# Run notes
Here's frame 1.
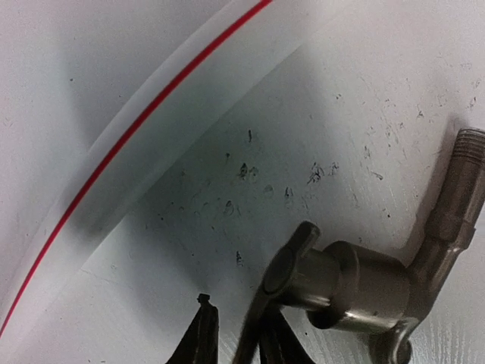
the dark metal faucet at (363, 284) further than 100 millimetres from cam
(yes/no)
no
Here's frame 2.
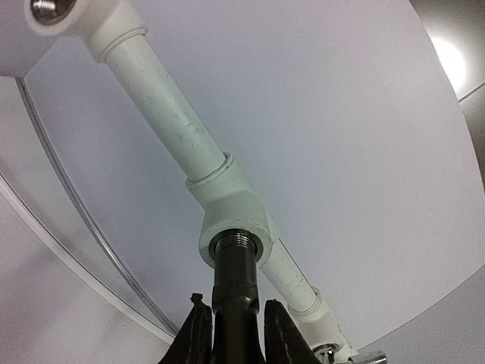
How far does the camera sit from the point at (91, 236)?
~513 millimetres
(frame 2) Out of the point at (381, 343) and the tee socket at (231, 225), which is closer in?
the tee socket at (231, 225)
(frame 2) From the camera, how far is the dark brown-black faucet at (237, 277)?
~106 millimetres
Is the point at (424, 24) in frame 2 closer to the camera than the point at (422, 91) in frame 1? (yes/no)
no
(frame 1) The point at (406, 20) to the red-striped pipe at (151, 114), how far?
~115 millimetres
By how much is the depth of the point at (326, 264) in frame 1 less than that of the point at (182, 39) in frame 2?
395 millimetres
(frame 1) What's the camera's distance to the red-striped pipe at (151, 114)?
~97 millimetres
